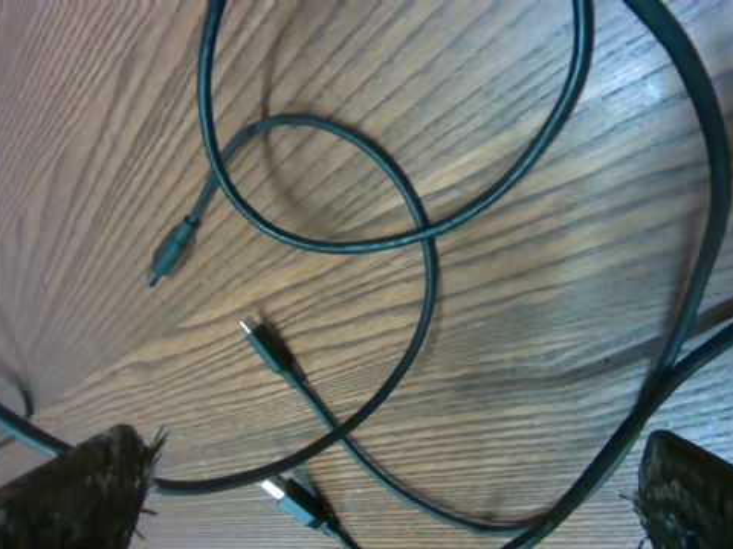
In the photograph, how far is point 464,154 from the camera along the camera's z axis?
160 mm

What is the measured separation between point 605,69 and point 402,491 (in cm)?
19.3

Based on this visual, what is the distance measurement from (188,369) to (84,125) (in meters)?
0.146

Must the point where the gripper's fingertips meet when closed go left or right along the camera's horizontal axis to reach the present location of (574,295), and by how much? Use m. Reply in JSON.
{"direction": "right", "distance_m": 0.061}

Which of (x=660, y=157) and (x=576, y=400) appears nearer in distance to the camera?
(x=660, y=157)

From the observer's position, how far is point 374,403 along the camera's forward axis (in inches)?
8.52

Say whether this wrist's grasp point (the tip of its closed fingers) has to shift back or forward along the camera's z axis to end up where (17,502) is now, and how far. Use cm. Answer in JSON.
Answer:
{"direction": "back", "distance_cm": 2.5}

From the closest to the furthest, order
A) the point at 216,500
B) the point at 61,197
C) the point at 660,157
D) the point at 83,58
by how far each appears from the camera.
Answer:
the point at 660,157 → the point at 83,58 → the point at 61,197 → the point at 216,500

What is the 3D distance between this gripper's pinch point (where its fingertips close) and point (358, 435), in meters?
0.148

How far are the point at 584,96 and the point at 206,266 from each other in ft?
0.632

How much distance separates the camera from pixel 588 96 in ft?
0.440

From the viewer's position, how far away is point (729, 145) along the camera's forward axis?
11.9 cm

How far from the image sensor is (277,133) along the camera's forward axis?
7.96 inches

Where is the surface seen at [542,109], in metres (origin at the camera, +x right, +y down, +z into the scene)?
(0.052, -0.049, 0.142)

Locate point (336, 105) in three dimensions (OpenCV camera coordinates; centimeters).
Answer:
(-1.1, -6.2, 18.2)

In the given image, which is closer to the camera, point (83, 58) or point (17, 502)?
point (17, 502)

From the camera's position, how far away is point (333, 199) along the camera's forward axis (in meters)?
0.197

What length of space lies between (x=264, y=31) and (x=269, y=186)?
6.0 centimetres

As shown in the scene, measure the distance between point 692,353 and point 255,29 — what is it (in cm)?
18.8

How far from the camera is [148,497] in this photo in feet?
1.309

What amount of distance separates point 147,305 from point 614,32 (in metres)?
0.275

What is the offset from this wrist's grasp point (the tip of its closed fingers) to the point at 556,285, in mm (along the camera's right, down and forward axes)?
(55, -31, 63)

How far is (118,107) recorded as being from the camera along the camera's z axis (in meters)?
0.254

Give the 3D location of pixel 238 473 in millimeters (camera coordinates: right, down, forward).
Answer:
(-77, 122, 309)

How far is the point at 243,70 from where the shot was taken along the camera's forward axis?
0.658ft

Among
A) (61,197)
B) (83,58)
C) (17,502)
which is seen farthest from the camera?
(61,197)

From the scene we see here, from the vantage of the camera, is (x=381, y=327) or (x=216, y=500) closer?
(x=381, y=327)
